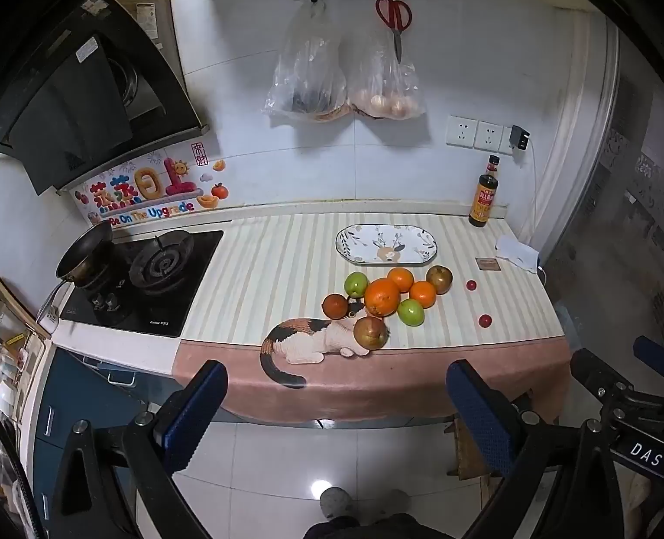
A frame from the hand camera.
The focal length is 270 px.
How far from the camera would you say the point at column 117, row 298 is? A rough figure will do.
approximately 64 cm

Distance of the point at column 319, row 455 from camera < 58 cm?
no

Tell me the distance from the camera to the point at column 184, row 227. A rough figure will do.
approximately 88 cm

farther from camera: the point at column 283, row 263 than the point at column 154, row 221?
no

